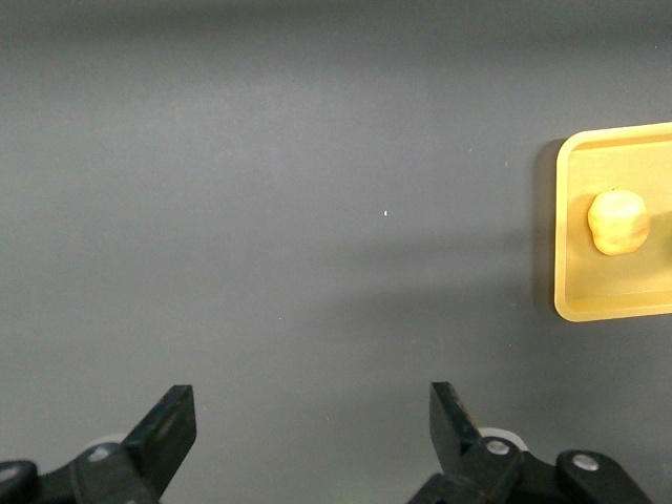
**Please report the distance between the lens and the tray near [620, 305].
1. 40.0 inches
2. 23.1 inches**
2

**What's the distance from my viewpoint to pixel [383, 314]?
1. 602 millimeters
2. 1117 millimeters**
1

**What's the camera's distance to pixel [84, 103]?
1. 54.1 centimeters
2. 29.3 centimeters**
1

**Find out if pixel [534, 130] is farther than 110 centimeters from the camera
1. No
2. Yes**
1

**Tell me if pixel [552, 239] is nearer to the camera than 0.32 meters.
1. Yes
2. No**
2

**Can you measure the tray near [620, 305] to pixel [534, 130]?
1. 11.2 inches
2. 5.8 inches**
1

